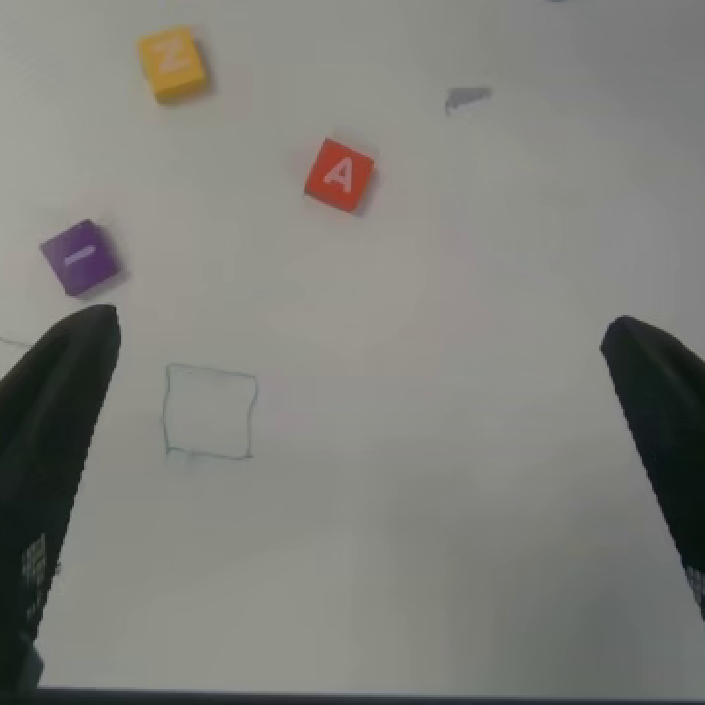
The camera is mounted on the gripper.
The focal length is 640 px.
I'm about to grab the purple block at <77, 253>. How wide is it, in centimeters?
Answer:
3.1
